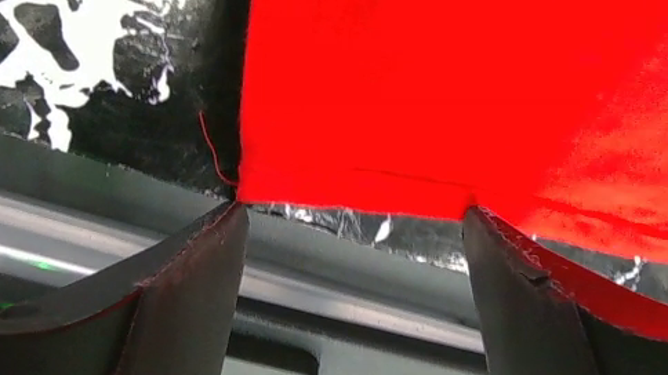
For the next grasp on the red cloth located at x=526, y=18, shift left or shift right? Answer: Right for the red cloth located at x=526, y=18.
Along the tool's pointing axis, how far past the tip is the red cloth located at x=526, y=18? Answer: 0.02m more.
